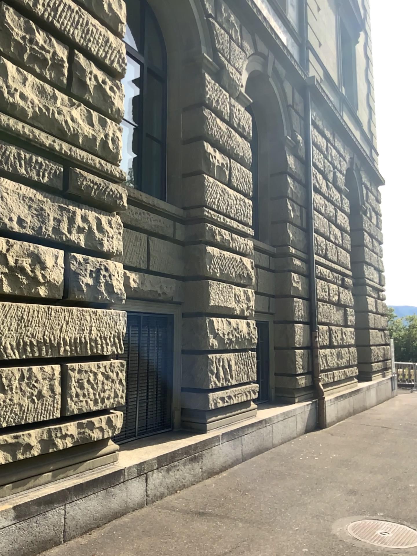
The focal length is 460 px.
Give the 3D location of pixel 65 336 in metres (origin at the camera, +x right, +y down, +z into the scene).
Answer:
(-1.27, 0.57, 4.09)

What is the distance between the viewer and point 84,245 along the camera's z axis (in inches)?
175

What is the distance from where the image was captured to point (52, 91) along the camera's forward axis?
4285 mm

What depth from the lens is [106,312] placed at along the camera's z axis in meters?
4.60

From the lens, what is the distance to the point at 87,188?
457 cm

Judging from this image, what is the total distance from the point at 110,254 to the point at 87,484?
218cm

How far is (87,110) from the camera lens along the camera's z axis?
4.74 meters

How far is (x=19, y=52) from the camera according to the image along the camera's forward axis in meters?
4.01

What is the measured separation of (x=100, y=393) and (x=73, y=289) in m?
1.05

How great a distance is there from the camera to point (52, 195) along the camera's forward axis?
4172 mm

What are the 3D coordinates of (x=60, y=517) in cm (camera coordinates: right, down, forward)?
(-120, 199, 375)

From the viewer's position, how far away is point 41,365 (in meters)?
3.85

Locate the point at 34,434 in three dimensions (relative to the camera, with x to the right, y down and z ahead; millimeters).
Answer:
(-1409, 1323, 3754)

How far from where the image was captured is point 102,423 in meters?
4.42
